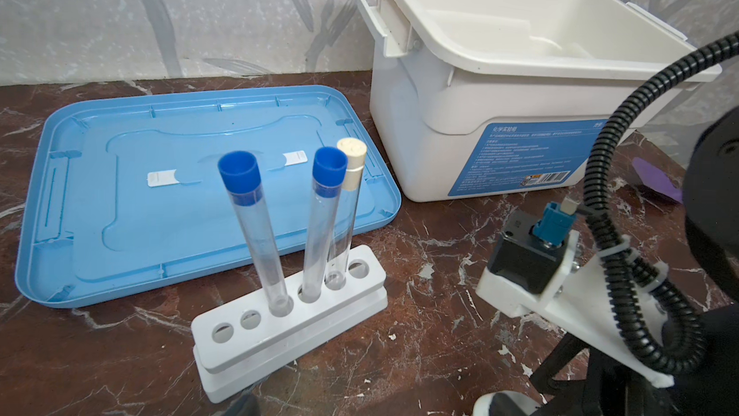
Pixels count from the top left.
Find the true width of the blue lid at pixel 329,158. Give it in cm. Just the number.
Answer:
1.5
